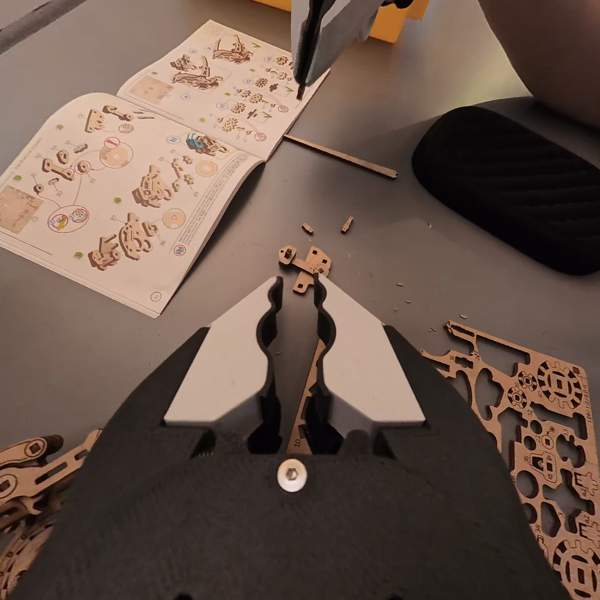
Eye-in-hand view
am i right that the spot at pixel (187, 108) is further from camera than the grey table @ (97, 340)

yes

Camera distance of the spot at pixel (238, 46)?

10in

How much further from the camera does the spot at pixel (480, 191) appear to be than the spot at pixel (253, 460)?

6in

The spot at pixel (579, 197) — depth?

8in

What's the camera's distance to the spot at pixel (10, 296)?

6in

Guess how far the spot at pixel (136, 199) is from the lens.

7in

